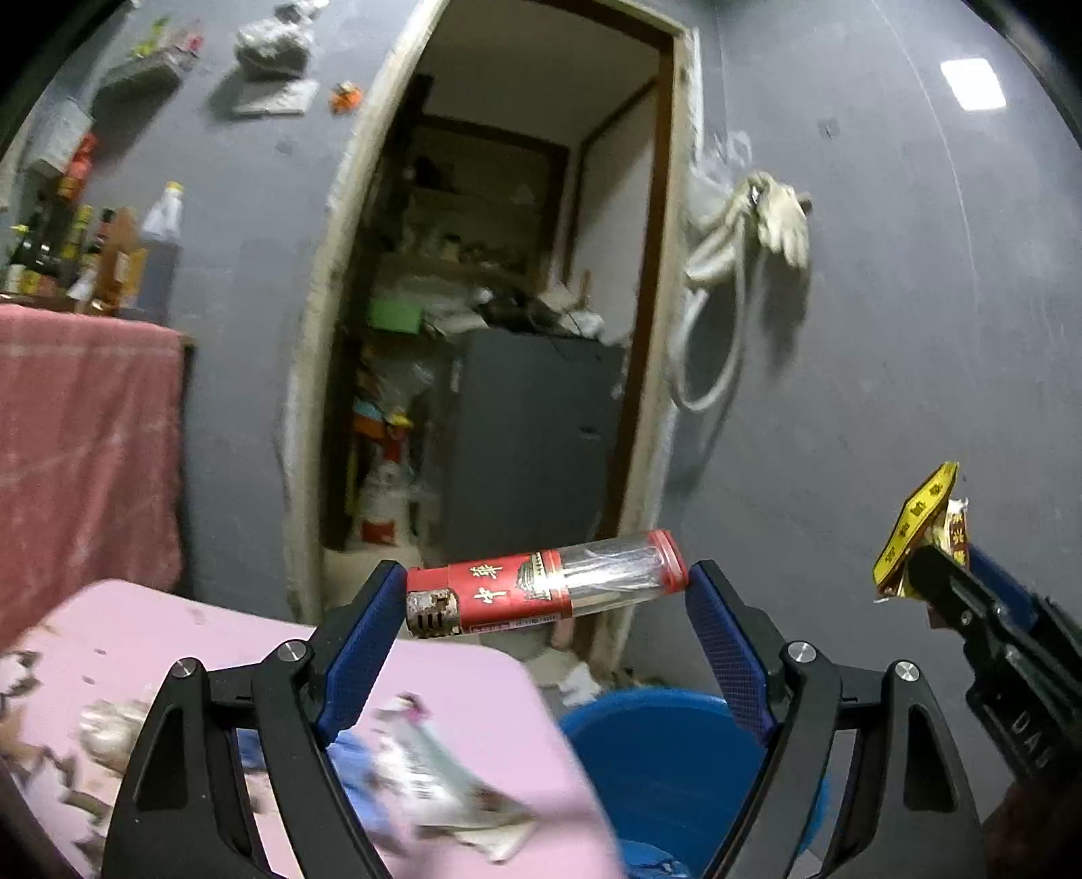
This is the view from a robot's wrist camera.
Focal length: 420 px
**If someone wrongly assumed the red lighter and the crumpled packet at column 441, row 763 were equally far from the camera, would they underestimate or overestimate how big the red lighter is compared with the crumpled packet at column 441, row 763?**
overestimate

**If this photo were rotated 180 degrees, which would then sit nearer the bottom edge, the crumpled packet at column 441, row 763 or the red lighter?**
the red lighter

**If you scatter-plot the objects' pixel coordinates on matplotlib's default y-up axes without inverting them, which of the crumpled packet at column 441, row 763 or the red lighter is plotted higher?**
the crumpled packet

